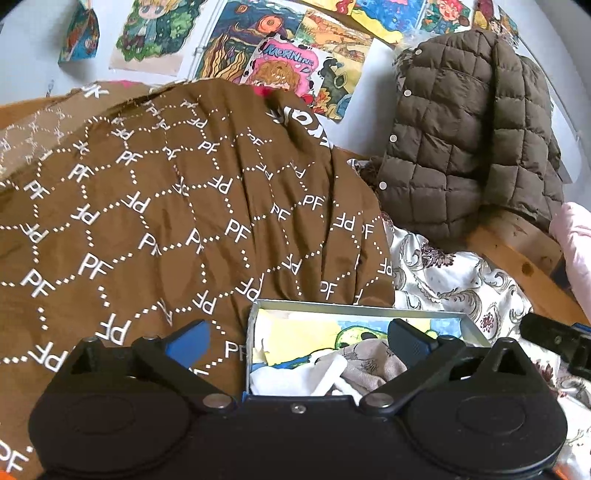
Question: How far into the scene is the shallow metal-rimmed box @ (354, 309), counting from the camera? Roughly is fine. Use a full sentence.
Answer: Measured from the camera, the shallow metal-rimmed box @ (354, 309) is 37 cm away.

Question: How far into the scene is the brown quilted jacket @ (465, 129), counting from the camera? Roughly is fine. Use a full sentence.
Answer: Measured from the camera, the brown quilted jacket @ (465, 129) is 54 cm away.

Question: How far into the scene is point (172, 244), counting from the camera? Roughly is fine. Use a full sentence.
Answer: Measured from the camera, point (172, 244) is 31 cm away.

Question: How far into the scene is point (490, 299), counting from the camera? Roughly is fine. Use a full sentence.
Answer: Measured from the camera, point (490, 299) is 41 cm away.

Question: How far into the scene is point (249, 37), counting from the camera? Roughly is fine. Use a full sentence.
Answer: Measured from the camera, point (249, 37) is 68 cm away.

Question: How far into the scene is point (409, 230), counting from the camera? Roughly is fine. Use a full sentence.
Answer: Measured from the camera, point (409, 230) is 66 cm away.

